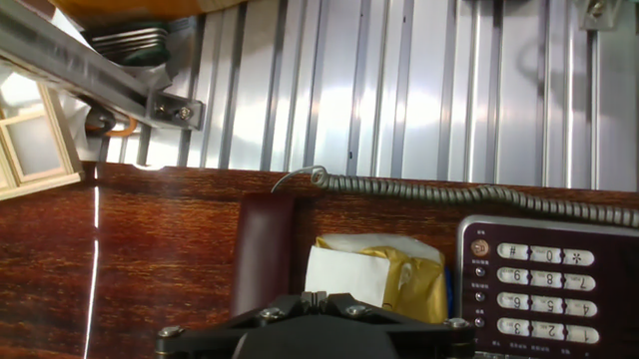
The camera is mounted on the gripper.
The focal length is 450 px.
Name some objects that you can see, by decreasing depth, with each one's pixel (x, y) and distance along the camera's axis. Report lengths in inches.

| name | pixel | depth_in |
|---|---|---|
| wooden frame | [13, 182] | 16.1 |
| coiled grey cord | [319, 178] | 15.3 |
| yellow packet | [415, 287] | 11.8 |

